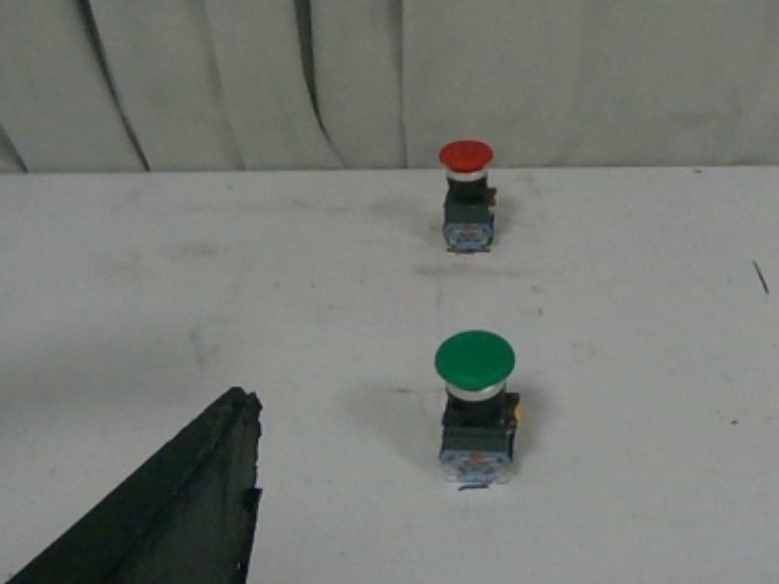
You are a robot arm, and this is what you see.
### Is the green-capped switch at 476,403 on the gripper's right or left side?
Left!

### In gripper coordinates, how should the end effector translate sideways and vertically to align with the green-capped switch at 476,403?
You'd move 0.016 m to the left and 0.201 m down.

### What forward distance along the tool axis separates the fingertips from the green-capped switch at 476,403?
Estimated 0.209 m.

